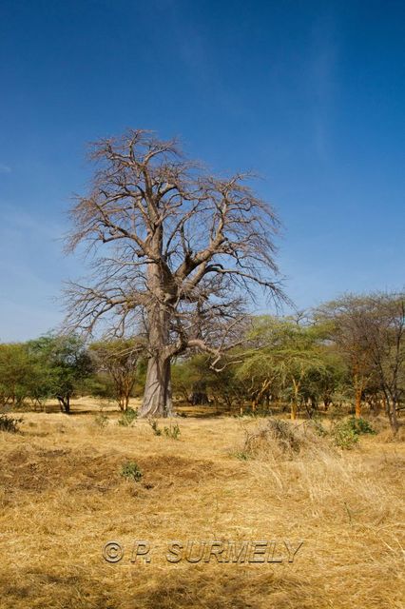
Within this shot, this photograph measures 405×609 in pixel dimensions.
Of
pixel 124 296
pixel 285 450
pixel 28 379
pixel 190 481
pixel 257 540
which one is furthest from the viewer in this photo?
pixel 28 379

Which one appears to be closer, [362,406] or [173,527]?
[173,527]

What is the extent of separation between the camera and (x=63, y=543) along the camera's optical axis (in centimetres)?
423

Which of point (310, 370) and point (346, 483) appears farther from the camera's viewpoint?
point (310, 370)

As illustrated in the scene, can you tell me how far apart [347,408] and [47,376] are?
1808cm

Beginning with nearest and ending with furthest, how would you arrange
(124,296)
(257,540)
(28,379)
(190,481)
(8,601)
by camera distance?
1. (8,601)
2. (257,540)
3. (190,481)
4. (124,296)
5. (28,379)

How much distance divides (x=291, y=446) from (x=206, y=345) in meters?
11.1

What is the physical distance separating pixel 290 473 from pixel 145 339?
580 inches

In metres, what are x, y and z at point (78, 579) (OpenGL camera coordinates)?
(-0.91, -2.02, -3.52)

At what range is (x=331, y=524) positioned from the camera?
15.7 feet

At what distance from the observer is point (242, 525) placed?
4.84 meters

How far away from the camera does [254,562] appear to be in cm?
391

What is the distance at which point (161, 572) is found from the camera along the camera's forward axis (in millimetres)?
3699

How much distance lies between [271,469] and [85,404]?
35.4 m

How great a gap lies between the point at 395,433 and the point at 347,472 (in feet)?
23.8

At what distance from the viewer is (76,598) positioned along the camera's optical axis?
3215mm

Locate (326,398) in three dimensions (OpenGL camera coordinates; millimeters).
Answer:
(7785, -5876, -30062)

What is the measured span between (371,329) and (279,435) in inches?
265

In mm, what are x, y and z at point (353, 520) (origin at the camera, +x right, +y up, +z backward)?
(1500, -2153, -4770)

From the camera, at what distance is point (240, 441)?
1142cm

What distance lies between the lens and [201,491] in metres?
6.26

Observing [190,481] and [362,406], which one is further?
[362,406]

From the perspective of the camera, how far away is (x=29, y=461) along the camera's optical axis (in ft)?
25.2
